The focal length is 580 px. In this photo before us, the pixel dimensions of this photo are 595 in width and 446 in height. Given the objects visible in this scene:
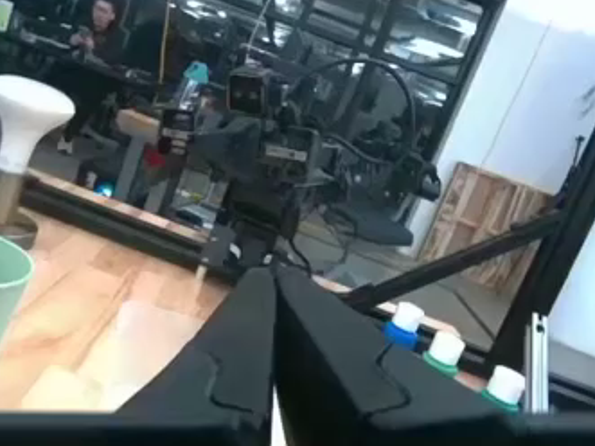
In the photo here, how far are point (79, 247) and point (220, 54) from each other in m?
3.664

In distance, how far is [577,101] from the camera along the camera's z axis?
172.13 inches

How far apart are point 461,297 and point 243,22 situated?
2.649m

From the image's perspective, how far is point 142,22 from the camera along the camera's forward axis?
159.35 inches

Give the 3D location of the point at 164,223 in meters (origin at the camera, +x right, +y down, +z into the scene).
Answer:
(-0.217, 0.001, 0.923)

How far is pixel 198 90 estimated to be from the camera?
87.61 inches

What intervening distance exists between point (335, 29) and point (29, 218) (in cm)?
380.9

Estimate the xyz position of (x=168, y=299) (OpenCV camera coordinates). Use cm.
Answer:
(-14.8, 8.6, 64.9)

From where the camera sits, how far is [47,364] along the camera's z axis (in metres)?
0.443

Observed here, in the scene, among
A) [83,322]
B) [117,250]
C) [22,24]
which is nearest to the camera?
[83,322]

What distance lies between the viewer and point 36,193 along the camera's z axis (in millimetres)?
758

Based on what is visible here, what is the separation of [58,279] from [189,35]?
3.809 metres

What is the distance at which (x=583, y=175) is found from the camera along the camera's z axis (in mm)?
761

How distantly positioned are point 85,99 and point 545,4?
3.295m

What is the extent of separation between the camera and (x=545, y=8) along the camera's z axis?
4250 mm

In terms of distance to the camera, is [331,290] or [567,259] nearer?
[567,259]

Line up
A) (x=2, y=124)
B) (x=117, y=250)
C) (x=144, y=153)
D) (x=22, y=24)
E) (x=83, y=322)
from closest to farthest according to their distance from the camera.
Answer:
(x=83, y=322), (x=2, y=124), (x=117, y=250), (x=144, y=153), (x=22, y=24)

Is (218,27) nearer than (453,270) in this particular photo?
No

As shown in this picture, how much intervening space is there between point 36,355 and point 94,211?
14.83 inches

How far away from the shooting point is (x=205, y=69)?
224.3 centimetres

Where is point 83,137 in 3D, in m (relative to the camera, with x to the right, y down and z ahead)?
(-1.471, -0.584, 3.818)

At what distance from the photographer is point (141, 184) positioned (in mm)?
2295

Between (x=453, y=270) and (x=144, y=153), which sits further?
(x=144, y=153)
